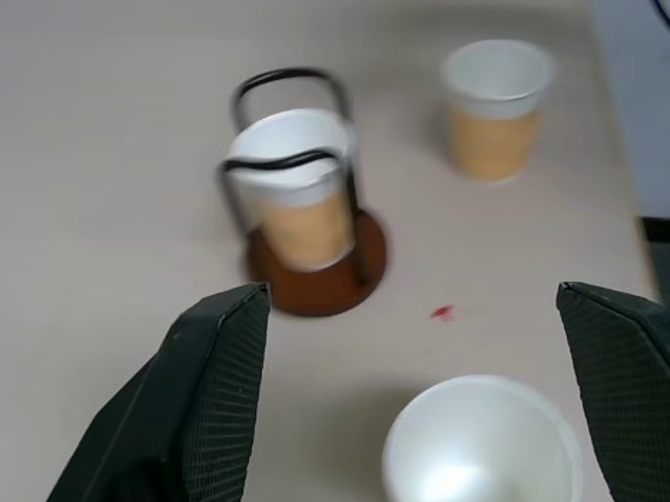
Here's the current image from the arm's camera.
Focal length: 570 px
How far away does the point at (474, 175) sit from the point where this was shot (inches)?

17.3 inches

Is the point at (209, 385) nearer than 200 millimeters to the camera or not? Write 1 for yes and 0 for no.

1

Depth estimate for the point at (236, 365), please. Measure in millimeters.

83 millimeters

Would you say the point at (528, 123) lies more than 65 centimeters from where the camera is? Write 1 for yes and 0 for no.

0

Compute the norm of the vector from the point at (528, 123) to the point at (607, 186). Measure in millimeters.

83 millimeters

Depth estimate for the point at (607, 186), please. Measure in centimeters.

42.1 centimeters

